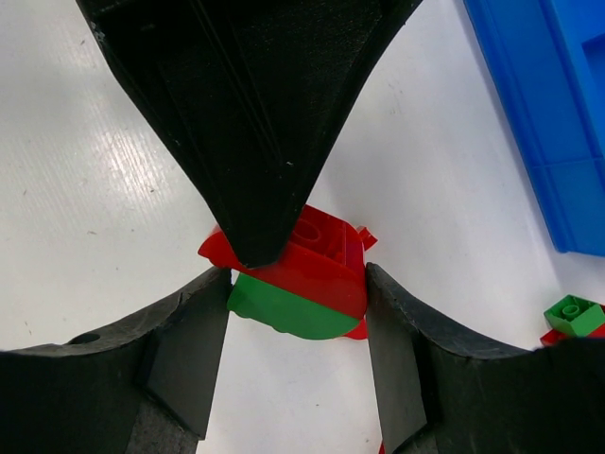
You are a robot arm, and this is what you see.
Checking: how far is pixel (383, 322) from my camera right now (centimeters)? ~10.5 centimeters.
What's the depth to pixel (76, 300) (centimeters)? ~29.8 centimeters.
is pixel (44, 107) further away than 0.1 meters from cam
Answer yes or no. Yes.
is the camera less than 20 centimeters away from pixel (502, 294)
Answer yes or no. No.
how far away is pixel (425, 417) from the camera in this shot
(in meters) ~0.066 meters.
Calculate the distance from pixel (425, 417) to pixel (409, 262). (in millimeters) ~273 millimeters.
